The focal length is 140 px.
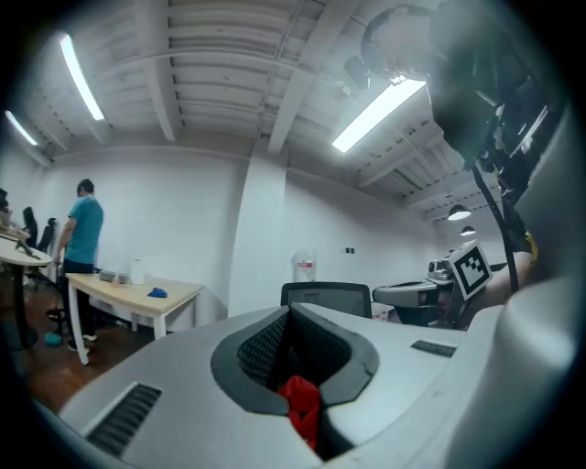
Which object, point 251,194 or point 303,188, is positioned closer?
point 251,194

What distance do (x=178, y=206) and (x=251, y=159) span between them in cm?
118.1

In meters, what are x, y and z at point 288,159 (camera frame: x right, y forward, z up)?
(-0.083, 2.125, 1.213)

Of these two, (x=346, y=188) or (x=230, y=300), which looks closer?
(x=230, y=300)

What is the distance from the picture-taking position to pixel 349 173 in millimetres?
2574

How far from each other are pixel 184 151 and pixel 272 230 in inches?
73.88

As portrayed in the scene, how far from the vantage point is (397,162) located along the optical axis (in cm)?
178.3

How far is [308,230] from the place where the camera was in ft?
6.84

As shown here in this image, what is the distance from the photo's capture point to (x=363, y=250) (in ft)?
7.86

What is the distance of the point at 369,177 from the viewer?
2356 millimetres

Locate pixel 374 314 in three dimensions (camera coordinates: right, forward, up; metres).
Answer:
(1.357, 1.948, -1.386)

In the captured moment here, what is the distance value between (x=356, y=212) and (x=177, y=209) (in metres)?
2.94

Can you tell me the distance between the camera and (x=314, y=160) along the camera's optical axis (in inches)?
91.36

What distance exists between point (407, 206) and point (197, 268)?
474.7 cm

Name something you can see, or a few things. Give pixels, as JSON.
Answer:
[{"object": "red cloth", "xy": [299, 407]}]

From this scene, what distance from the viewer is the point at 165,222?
139.7 cm

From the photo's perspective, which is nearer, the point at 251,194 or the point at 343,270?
the point at 251,194

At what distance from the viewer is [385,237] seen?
268.6 centimetres
